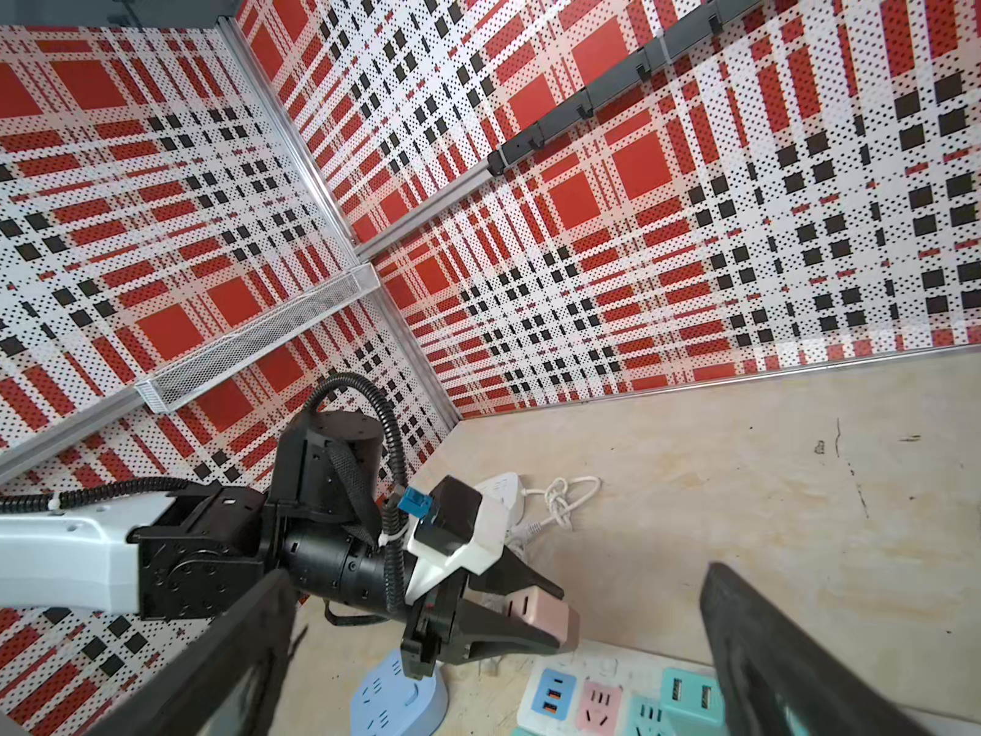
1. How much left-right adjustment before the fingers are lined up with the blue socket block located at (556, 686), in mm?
right by 57
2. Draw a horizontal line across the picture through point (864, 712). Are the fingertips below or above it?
above
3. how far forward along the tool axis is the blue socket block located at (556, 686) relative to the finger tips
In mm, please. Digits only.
144
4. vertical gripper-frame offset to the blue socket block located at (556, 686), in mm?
down by 312
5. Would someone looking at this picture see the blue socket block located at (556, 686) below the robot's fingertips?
yes
